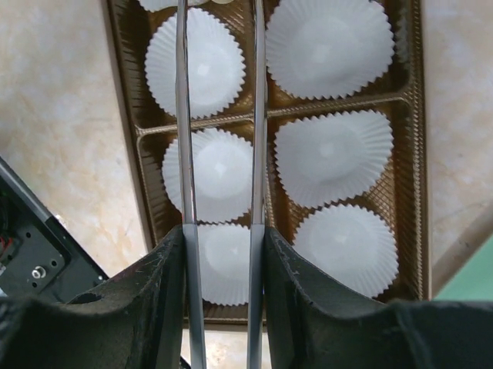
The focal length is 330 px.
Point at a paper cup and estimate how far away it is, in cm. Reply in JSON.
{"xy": [330, 42], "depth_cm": 23.0}
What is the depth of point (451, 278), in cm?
26.2
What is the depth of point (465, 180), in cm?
24.7
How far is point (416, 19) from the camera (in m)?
0.187
